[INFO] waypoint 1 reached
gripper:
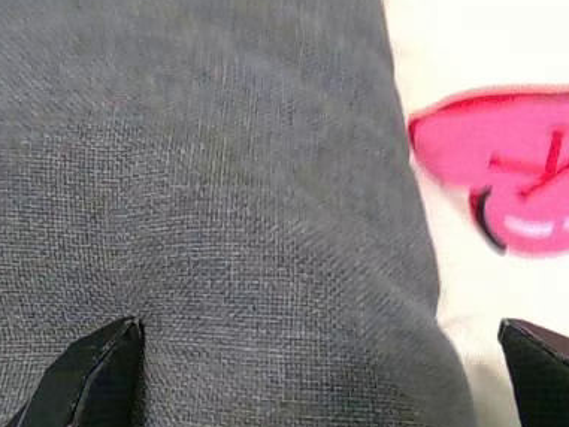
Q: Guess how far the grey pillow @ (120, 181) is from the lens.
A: 116 mm
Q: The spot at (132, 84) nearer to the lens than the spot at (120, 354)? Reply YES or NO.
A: NO
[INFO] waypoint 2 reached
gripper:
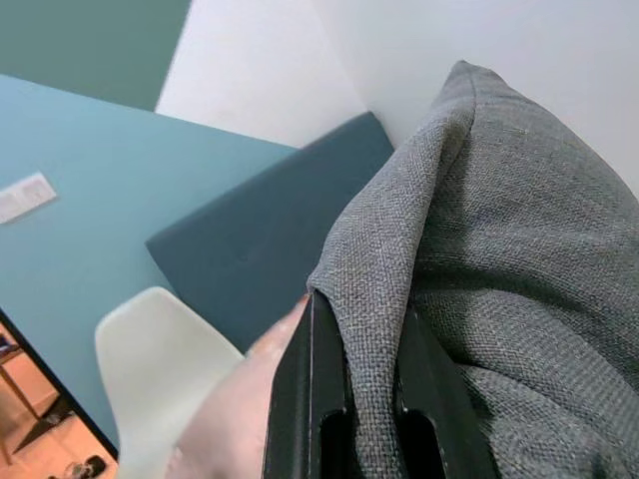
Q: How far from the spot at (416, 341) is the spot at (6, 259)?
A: 1151 mm
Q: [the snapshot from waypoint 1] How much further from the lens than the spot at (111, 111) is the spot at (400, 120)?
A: 46 mm
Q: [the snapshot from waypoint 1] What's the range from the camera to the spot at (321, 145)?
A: 133 mm
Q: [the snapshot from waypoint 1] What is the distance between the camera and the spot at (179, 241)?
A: 110 mm
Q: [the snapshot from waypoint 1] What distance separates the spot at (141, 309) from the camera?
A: 107 mm
